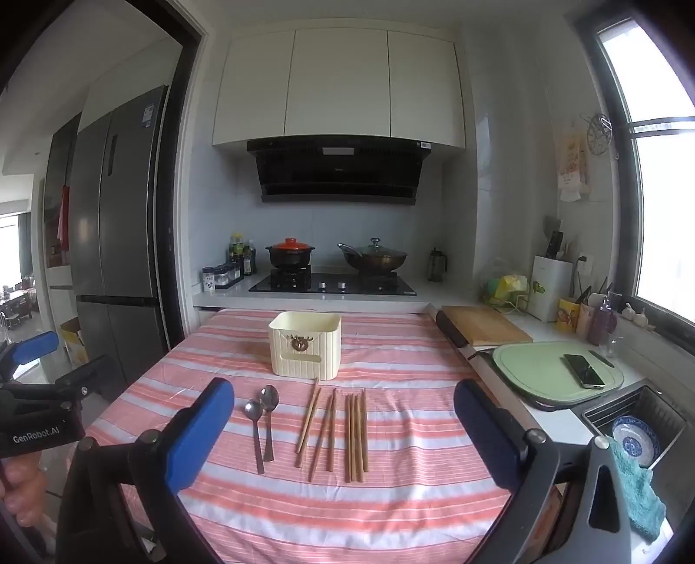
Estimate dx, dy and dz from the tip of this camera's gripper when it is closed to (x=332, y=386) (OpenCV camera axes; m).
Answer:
(-0.026, 0.160, 0.454)

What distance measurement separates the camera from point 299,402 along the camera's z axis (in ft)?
1.708

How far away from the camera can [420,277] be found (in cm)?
156.9

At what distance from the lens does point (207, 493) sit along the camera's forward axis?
0.882ft

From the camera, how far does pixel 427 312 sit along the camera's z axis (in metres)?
1.051

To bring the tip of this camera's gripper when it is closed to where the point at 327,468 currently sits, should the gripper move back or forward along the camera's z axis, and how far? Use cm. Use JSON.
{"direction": "forward", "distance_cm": 22.6}

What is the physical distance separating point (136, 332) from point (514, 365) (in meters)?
1.543

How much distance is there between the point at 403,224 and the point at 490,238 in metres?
0.588

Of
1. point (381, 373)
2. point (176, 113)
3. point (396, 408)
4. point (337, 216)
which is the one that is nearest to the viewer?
point (396, 408)

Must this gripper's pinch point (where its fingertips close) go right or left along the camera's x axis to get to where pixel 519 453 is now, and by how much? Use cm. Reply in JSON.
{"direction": "right", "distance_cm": 5.3}

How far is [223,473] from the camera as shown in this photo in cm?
31.7

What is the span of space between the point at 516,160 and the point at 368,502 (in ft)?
4.381

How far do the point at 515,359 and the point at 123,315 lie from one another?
1.629m

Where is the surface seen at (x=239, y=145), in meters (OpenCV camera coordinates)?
(-0.528, -0.787, 1.117)

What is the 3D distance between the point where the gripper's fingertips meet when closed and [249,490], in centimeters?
31.8

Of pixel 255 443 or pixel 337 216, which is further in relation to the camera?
pixel 337 216

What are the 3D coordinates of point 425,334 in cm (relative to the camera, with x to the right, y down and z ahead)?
(27.8, 11.9, 87.2)

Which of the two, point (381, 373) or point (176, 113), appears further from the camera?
point (176, 113)

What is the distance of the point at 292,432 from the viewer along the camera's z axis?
434 millimetres

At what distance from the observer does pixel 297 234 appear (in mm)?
1556

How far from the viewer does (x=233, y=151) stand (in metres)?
1.217

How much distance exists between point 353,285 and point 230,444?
38.65 inches

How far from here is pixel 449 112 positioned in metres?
1.001

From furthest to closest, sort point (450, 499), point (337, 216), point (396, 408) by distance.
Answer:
point (337, 216) > point (396, 408) > point (450, 499)

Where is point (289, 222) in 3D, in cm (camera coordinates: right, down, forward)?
(-32.1, -46.3, 153.7)

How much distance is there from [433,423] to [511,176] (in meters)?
1.123

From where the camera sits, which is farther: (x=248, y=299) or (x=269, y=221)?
(x=269, y=221)
